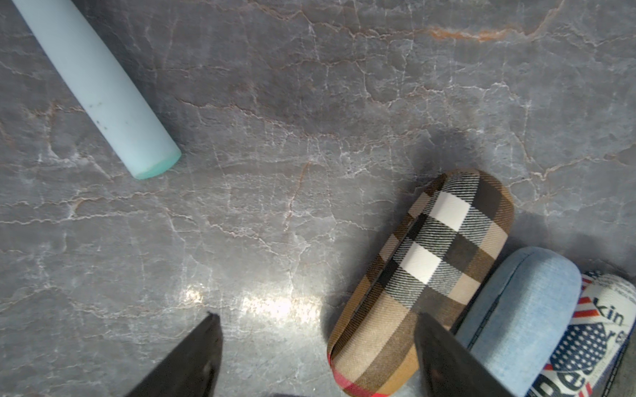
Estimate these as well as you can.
What distance separates the spot at <70, 157> from the camera? Report lengths in metres.
Approximately 0.132 m
What distance separates the spot at <298, 382> from the camera? Report lengths in metres.
Approximately 0.189 m
What distance separates the spot at <373, 346> from the camera? Report lengths in metres.
Approximately 0.150 m
What distance separates the spot at <301, 292> from the camera? Report lengths in metres.
Approximately 0.173 m
What distance separates the spot at <147, 25> from the camera? Report lengths in metres.
Approximately 0.125 m
What distance separates the spot at <23, 387> from the camera? Report lengths in metres.
Approximately 0.155 m
For this image, determine the depth of the spot at <279, 368>. Report lengths in metres.
Approximately 0.183 m
Calculate the distance from the spot at <301, 292> to the spot at <298, 382>. Report lengths in metres.
Approximately 0.071 m
